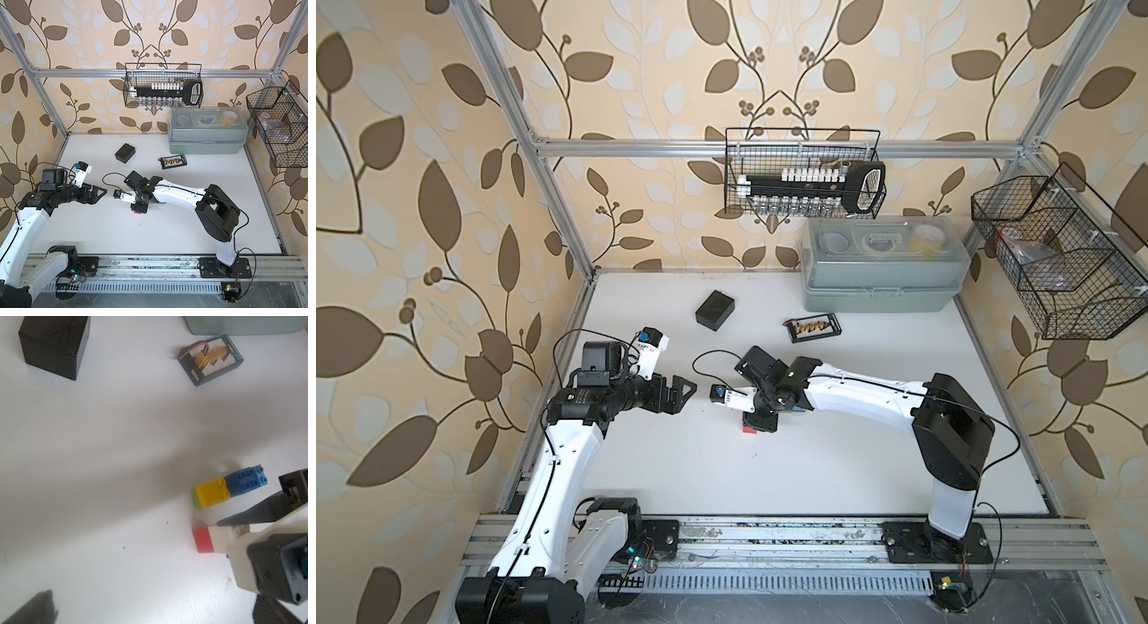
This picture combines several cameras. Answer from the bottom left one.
Still short of the red-and-white stem @ (207, 540) after the jaws advance 0.11 m straight ahead? Reply YES or NO.
Answer: YES
For the next grasp on the red-and-white stem @ (207, 540), shift left or shift right?
Answer: right
Is the yellow brick @ (211, 493) positioned less than 0.1 m from the arm's fingertips? Reply YES or NO.
Answer: NO
